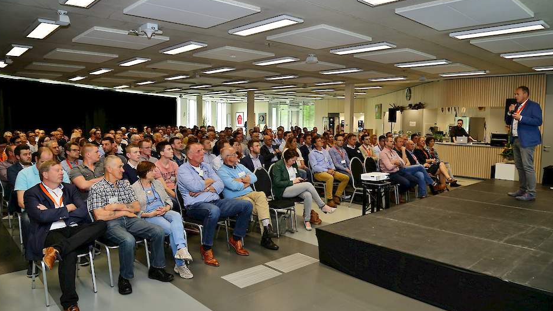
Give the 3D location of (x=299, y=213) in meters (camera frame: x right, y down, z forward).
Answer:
(0.39, 0.99, 6.50)

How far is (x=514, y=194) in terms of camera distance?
582 cm

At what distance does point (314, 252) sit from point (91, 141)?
6014 millimetres

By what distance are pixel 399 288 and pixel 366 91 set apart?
1487 centimetres

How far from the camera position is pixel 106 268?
4036mm

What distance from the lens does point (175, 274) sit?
3.93 meters

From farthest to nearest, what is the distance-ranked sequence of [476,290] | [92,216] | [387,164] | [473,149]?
[473,149]
[387,164]
[92,216]
[476,290]

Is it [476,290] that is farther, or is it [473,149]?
[473,149]

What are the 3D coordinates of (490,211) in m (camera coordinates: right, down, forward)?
(2.78, 0.72, 4.94)

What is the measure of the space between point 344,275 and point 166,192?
242cm

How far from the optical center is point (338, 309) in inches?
126

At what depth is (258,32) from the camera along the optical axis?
5774 mm

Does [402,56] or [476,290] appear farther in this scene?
[402,56]

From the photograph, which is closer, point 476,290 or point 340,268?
point 476,290

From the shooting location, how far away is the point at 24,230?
3.75 metres

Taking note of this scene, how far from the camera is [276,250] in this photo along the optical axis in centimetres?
460

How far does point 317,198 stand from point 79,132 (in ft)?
26.2

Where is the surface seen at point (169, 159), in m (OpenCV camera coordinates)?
(-1.47, 0.05, 5.23)

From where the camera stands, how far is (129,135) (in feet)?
42.8

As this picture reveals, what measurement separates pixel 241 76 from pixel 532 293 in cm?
1049

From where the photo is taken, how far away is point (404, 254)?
3.44m

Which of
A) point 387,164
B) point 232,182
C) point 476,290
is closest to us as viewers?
point 476,290

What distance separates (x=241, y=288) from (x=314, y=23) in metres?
3.60
